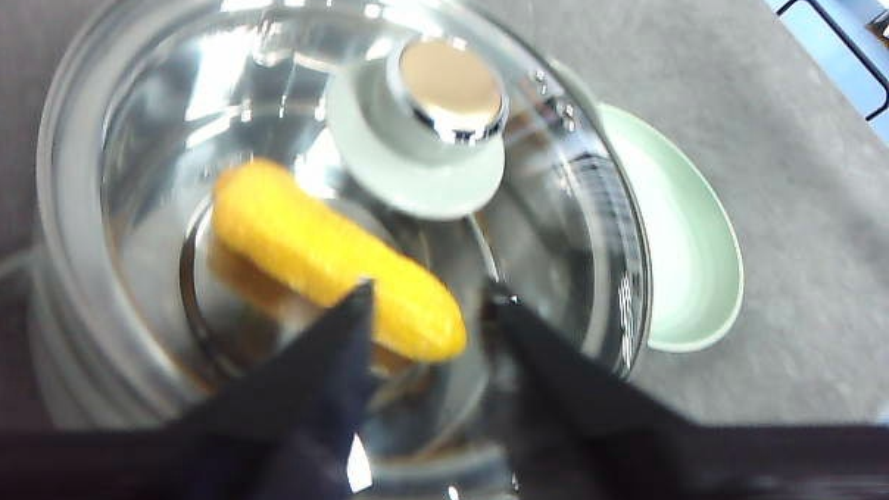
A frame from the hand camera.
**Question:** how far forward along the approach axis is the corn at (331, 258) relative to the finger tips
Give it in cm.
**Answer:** About 14.4 cm.

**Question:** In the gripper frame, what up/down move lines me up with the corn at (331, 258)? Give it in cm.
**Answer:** Down: 6.8 cm.

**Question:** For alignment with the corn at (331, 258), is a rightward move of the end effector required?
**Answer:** no

